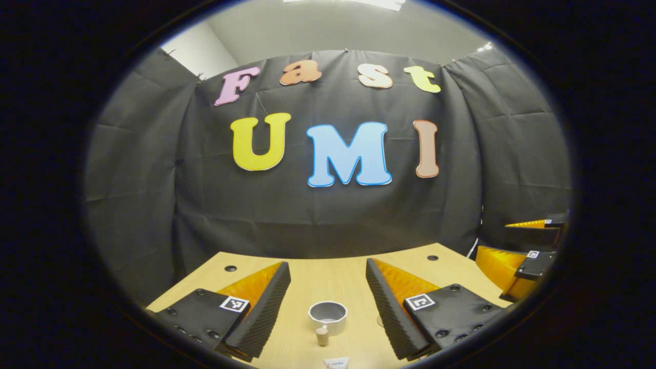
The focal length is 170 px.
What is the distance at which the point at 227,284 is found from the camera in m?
0.396

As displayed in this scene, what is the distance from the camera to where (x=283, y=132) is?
69.8cm

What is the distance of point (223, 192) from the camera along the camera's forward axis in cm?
67.9

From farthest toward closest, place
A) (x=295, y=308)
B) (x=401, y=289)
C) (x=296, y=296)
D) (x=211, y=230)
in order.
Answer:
(x=211, y=230)
(x=296, y=296)
(x=295, y=308)
(x=401, y=289)

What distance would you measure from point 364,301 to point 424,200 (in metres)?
0.600

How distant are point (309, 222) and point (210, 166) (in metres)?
0.593

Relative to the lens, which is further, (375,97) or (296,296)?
(375,97)

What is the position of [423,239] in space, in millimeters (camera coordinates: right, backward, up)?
(517, -743, -312)

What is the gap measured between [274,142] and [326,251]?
63.4cm

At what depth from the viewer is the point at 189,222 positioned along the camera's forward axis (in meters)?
0.652

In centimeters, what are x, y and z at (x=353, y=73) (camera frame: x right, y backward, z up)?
(14.5, -70.4, 73.9)

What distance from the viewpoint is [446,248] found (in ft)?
2.132

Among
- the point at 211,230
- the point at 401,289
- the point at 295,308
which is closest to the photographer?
the point at 401,289

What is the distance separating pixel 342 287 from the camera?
456 mm

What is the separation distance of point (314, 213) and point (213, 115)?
820 millimetres

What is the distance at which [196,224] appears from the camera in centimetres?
65.9

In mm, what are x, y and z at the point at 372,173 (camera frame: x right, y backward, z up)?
(205, -730, 78)

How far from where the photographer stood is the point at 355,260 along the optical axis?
66.1 centimetres

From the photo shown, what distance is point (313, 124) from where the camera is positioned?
2.333 ft

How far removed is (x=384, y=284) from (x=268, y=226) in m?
0.707

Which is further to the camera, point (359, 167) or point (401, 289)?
point (359, 167)

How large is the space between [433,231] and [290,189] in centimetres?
79.2

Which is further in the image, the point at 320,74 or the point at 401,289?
the point at 320,74
